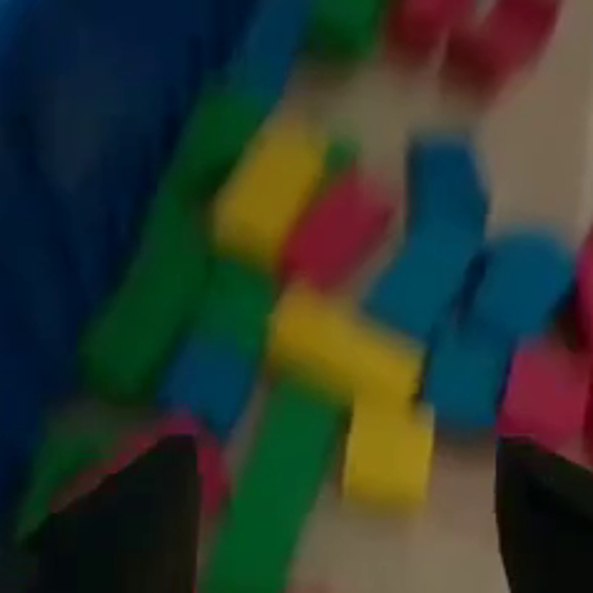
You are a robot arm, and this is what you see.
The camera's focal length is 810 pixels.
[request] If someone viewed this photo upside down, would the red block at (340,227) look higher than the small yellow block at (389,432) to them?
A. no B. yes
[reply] A
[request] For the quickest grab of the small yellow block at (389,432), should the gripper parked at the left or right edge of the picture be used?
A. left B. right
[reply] B
